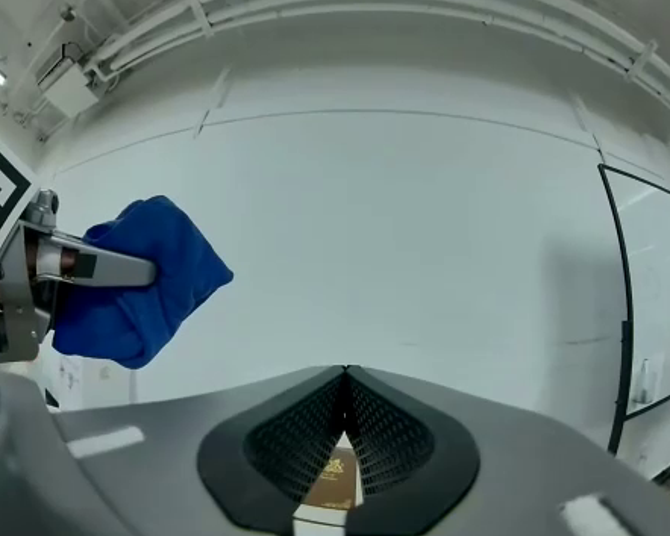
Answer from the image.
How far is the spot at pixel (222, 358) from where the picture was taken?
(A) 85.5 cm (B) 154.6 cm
(A) 85.5 cm
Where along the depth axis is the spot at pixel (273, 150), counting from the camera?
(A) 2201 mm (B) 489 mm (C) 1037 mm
(C) 1037 mm
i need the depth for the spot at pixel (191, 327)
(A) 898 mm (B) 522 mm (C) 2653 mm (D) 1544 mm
(A) 898 mm
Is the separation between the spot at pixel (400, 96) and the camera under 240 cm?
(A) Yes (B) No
(A) Yes
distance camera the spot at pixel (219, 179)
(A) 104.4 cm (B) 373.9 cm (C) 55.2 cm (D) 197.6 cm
(A) 104.4 cm
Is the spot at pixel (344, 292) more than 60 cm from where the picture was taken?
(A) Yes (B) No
(A) Yes
